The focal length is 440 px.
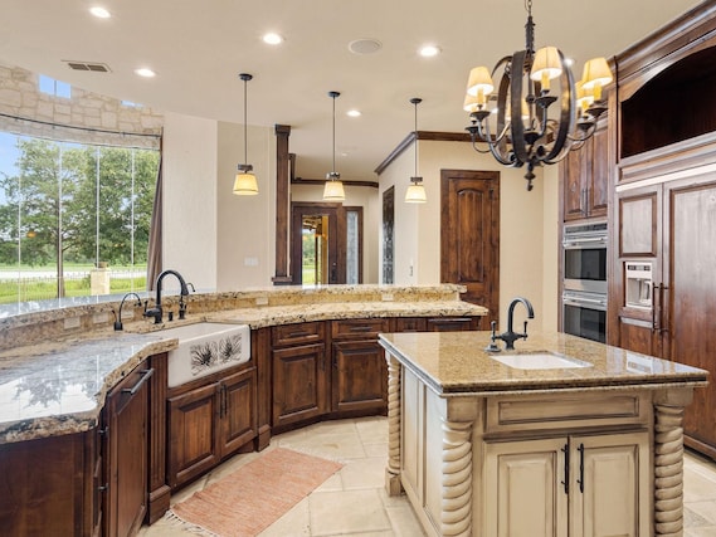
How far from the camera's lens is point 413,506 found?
2197 mm

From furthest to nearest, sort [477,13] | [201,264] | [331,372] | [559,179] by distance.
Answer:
[201,264], [559,179], [331,372], [477,13]

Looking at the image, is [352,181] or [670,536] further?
[352,181]

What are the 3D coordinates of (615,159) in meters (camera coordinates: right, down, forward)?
(2.06, -0.87, 3.50)

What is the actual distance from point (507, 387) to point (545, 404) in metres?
0.21

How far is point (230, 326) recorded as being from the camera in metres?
2.89

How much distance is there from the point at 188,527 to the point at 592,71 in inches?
114

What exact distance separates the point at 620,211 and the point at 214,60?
3366 mm

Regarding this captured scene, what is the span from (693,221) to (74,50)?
443 cm

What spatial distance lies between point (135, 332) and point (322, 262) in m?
6.62

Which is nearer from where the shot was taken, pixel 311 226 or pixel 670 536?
pixel 670 536

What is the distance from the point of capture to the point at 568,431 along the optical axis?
1.64 metres

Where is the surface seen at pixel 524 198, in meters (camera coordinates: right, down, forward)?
(2.09, -0.89, 5.55)

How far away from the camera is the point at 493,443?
1.61 meters

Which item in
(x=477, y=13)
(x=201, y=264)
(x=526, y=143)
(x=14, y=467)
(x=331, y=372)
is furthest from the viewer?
(x=201, y=264)

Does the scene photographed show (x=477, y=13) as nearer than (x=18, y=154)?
Yes

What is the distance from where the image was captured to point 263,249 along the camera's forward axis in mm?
5359

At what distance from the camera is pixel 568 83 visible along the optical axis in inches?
76.0

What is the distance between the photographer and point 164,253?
566cm

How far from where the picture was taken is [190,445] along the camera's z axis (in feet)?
7.93

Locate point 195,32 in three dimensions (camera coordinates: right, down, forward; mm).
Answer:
(-1090, -1589, 2978)

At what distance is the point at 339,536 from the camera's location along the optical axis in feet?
6.91

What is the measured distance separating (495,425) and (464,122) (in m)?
4.09
